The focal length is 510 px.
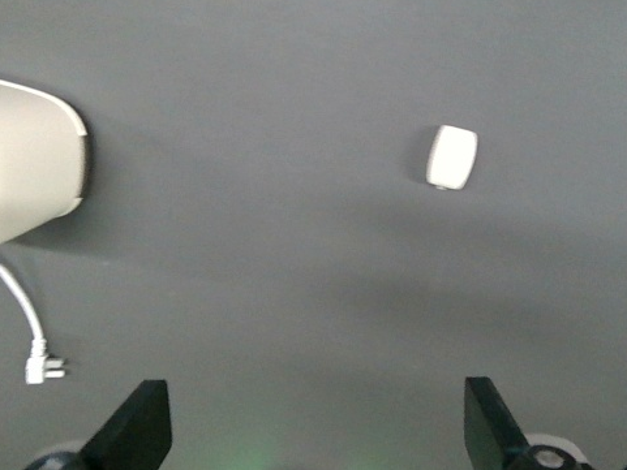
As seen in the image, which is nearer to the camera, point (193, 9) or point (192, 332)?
point (193, 9)

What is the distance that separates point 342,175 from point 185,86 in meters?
0.188

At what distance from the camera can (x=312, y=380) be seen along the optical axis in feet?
2.103

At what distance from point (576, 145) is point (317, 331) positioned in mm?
359

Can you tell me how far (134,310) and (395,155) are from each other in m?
0.366

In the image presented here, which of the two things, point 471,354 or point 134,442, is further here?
point 471,354

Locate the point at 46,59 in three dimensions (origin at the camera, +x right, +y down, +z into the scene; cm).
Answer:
(-27.8, -18.4, 53.9)

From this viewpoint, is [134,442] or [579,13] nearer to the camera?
[134,442]

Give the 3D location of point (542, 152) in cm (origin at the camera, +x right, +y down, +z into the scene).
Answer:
(24.2, -8.6, 51.2)

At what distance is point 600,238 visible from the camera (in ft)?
1.759

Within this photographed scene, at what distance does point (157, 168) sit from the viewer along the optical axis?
0.567 m

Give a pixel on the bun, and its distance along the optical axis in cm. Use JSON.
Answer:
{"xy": [451, 156], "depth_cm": 50.5}

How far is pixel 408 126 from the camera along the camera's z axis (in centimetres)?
52.0

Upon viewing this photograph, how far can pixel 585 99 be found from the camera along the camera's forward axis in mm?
488

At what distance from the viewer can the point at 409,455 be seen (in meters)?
0.664

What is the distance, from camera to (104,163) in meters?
0.572

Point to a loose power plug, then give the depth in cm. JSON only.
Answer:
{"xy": [42, 363], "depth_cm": 65.8}

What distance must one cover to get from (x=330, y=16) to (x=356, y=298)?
31.1cm

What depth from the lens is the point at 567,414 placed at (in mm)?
617
